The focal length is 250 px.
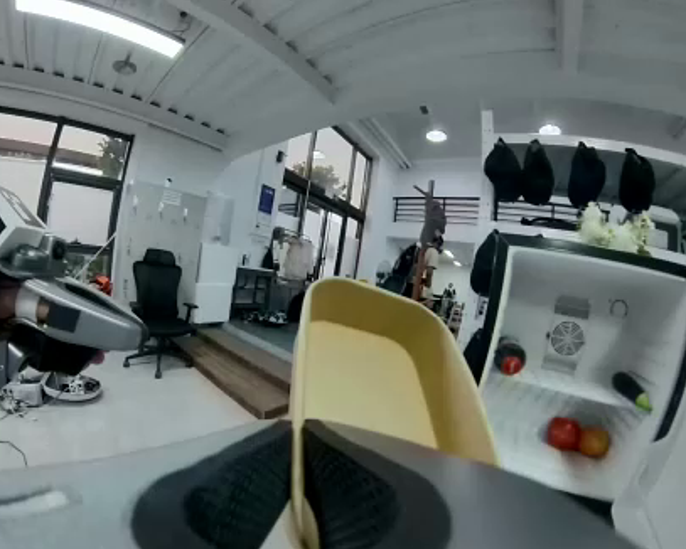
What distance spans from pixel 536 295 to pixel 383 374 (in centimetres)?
60.2

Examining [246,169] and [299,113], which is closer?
[299,113]

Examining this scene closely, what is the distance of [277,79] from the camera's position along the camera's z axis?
82.65 inches

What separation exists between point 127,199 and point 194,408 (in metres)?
2.34

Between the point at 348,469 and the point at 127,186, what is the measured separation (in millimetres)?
3391

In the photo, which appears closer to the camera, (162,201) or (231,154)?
(162,201)

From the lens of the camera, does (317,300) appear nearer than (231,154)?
Yes

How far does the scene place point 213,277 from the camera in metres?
2.93

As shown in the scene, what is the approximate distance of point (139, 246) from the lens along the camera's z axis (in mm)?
2205

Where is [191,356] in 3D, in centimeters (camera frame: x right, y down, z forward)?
(-151.7, 82.3, 219.2)

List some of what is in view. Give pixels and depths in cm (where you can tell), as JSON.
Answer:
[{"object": "mini fridge", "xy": [599, 356]}, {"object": "container", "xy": [386, 369], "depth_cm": 18.3}]

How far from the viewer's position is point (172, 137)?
2.77 metres

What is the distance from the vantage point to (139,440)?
1.01m

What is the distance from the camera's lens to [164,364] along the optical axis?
2026 millimetres

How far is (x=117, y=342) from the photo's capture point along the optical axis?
5.82 inches

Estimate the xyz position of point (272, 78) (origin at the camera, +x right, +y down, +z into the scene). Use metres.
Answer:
(-0.609, -1.912, 2.076)

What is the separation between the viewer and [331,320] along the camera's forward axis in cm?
18.5

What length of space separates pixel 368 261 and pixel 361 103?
4528mm
